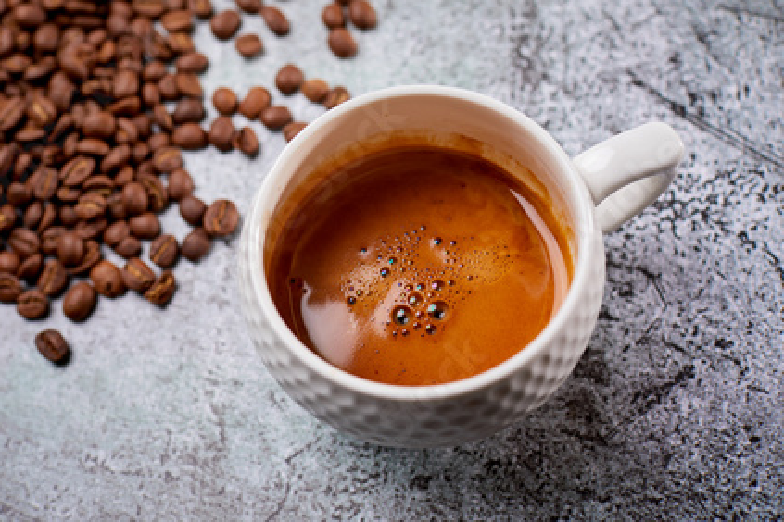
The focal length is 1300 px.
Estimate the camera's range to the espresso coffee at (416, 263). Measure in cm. about 32.1 centimetres
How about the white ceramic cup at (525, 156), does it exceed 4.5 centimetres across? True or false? true
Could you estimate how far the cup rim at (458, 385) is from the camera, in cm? about 27.8 centimetres
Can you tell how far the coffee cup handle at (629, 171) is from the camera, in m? about 0.294 metres
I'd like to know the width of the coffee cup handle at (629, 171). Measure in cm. about 2.4 centimetres
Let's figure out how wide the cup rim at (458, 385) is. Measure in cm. about 7.8 centimetres
